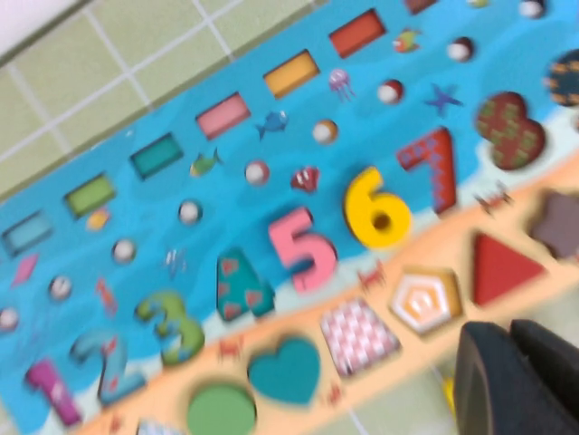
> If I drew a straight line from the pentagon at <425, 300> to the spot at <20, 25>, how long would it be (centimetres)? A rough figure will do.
27
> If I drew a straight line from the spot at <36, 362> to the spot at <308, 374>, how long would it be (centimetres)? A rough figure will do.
15
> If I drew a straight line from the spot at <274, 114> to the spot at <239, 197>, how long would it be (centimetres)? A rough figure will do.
5
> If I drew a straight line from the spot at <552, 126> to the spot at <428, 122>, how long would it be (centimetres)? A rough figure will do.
6
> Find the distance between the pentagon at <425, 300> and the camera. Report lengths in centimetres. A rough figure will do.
29
